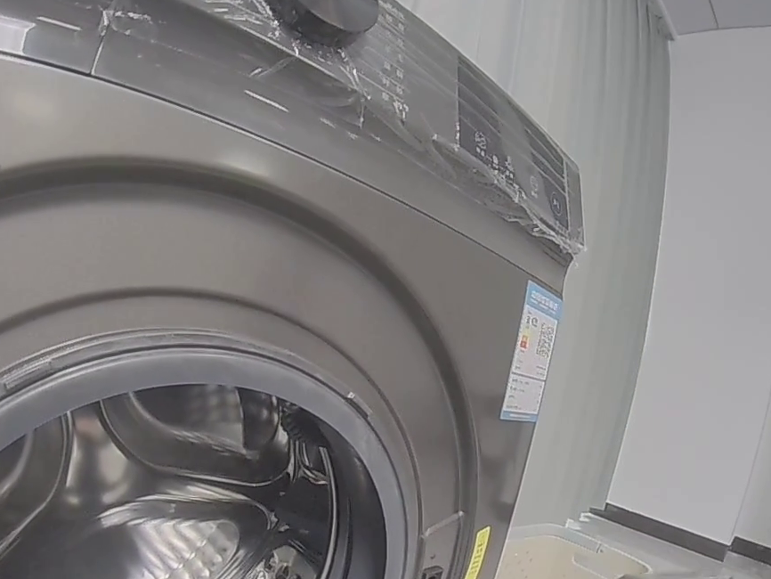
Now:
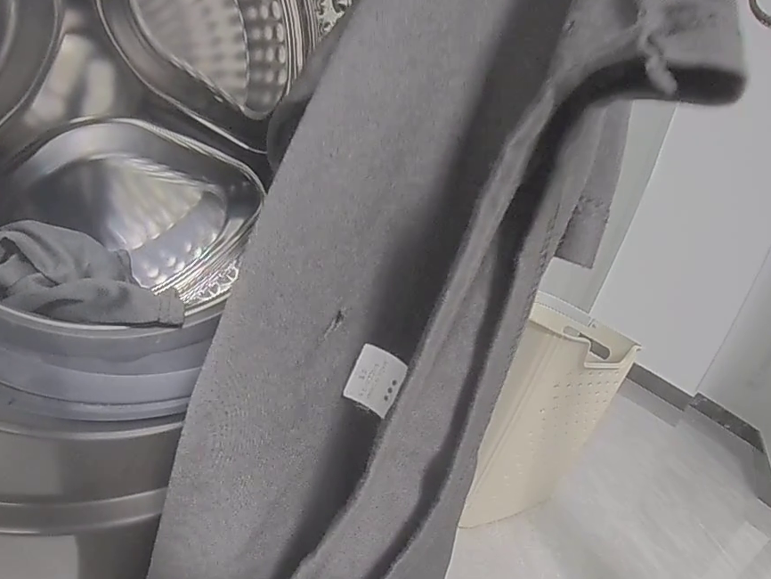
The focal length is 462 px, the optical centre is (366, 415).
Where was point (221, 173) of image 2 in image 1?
[230, 508]
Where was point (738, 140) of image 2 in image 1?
[720, 283]
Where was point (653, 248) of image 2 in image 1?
[661, 407]
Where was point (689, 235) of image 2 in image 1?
[694, 387]
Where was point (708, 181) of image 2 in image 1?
[700, 330]
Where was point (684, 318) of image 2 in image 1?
[705, 468]
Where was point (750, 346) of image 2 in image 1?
out of view
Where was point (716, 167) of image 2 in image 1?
[705, 315]
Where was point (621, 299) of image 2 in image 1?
[641, 462]
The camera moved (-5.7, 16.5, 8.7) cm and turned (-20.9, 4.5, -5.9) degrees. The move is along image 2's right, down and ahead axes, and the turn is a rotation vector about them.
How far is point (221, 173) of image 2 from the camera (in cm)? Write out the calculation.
Match in image 1: (230, 508)
Lens distortion: too large to triangulate
Depth ≈ 47.6 cm
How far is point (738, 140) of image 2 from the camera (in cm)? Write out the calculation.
Match in image 1: (720, 283)
Lens distortion: too large to triangulate
Depth ≈ 160.0 cm
